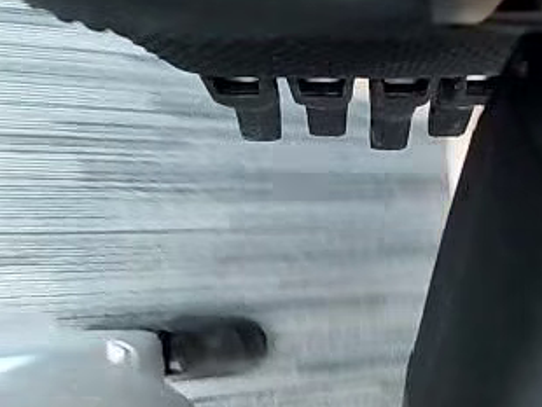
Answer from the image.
How far is pixel (23, 103) from where the picture was taken? No need to be exact. Spell it out. Answer: Six hundred thirteen millimetres.
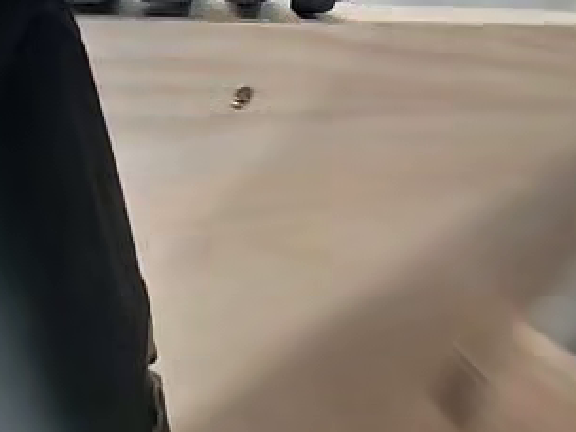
How far is pixel (44, 57) from where the picture was taken? No need to be exact. Spell it out. Answer: Fifty millimetres.
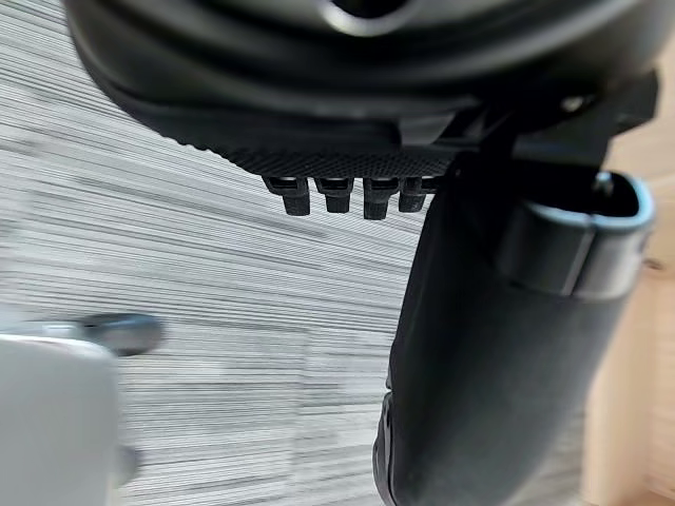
How far is pixel (105, 160) from where the picture was taken? No need to be exact. Spell it out. Answer: Five hundred nine millimetres.
